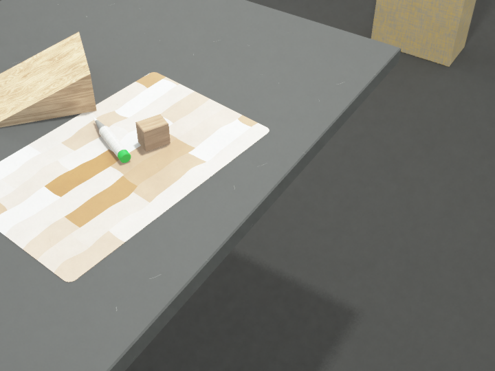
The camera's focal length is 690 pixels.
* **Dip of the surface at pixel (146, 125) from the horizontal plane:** 0°
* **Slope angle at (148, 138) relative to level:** 90°
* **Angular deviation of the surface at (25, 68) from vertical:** 68°
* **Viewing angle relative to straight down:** 48°
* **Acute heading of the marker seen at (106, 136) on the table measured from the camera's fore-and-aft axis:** 33°
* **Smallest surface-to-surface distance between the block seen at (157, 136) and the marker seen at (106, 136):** 0.9 inches
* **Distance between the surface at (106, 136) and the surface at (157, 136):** 2.7 inches
